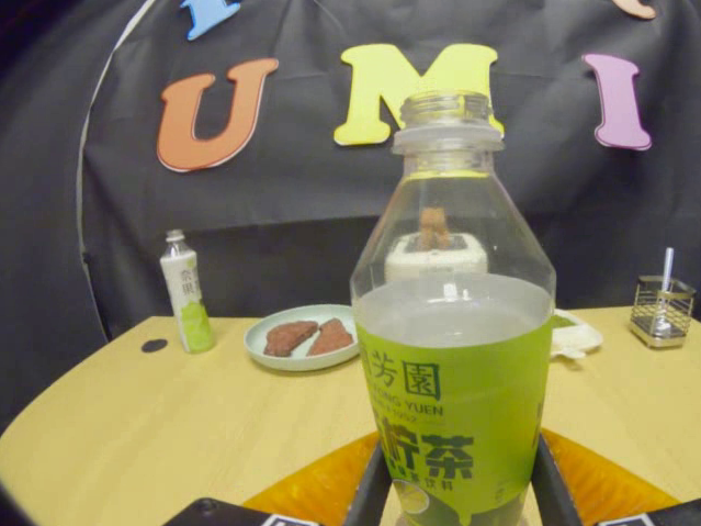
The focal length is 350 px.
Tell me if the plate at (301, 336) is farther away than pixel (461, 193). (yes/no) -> Yes.
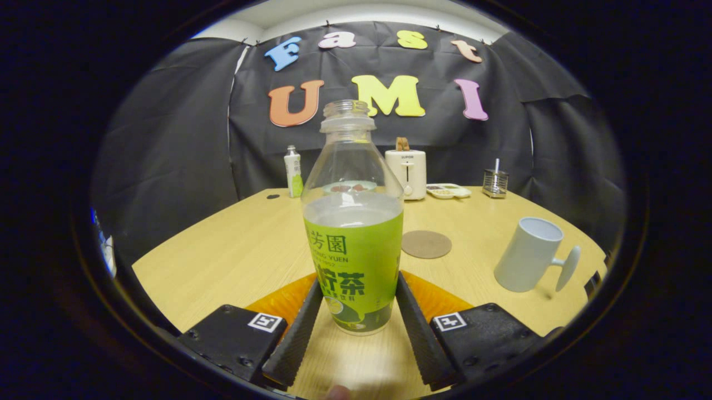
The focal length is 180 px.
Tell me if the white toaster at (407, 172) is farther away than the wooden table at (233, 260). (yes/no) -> Yes.
